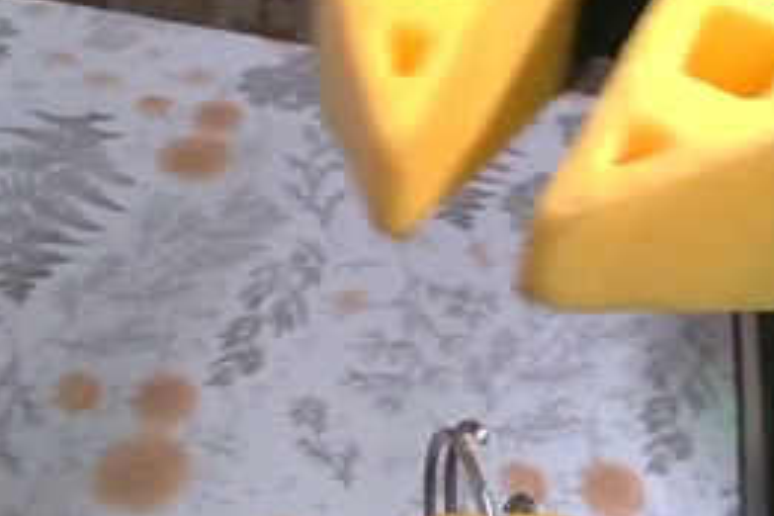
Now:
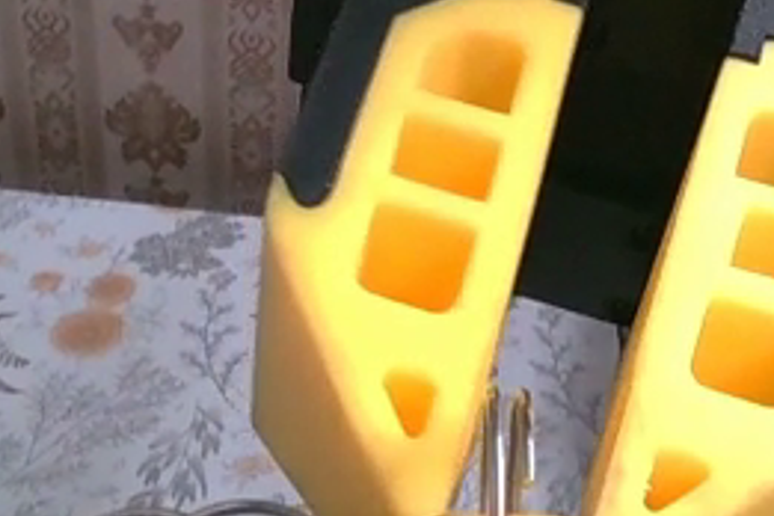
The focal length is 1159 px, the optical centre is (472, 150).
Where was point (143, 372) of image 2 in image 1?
[247, 200]
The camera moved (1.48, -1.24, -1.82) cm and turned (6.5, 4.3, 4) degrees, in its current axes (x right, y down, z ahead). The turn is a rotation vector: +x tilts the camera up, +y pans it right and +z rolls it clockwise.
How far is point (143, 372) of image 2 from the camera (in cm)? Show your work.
Same point in image 1: (247, 200)
Lens distortion: small
Corrected for the turn = (247, 200) rotated by (-6.5, -4.3, -4) degrees = (161, 354)
Disparity in x = 161 - 143 = 18 px
Pixels from centre = 161 - 472 = -311 px
Depth = (focal length · move right - pixels from centre · move ahead) / disparity = (1159 · 1.48 - (-311) · (-1.82)) / 18 = (1715.32 - 566.02) / 18 = 1149.3 / 18 = 63.8 cm
